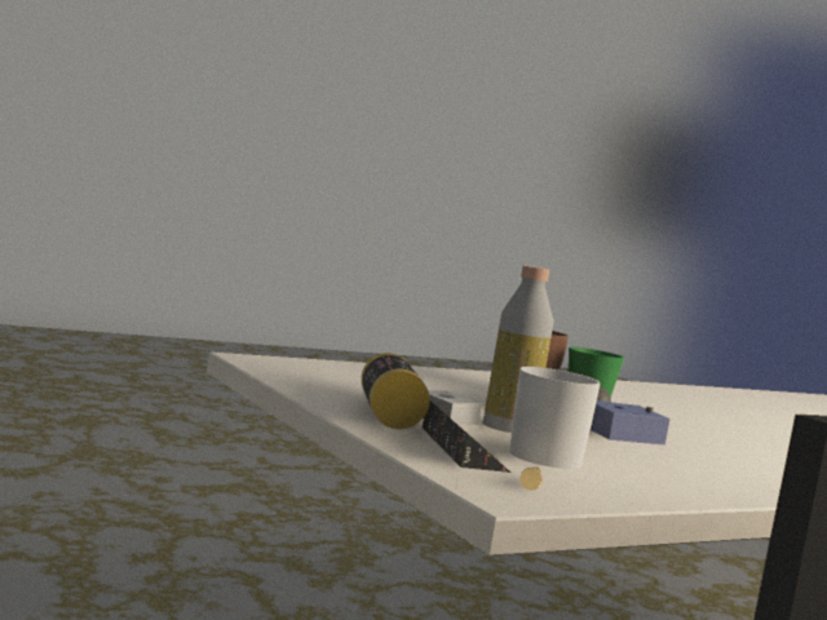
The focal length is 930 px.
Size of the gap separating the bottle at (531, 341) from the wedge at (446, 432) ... 5.3cm
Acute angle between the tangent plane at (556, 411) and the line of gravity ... 2 degrees
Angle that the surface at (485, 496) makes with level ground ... 0 degrees
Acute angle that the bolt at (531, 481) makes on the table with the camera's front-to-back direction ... 15 degrees
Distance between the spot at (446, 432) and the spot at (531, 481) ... 12.2cm
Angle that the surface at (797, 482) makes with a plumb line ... 0 degrees
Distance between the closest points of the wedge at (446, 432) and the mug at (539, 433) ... 2.4cm
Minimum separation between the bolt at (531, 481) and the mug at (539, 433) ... 6.7cm
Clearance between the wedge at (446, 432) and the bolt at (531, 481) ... 2.4cm
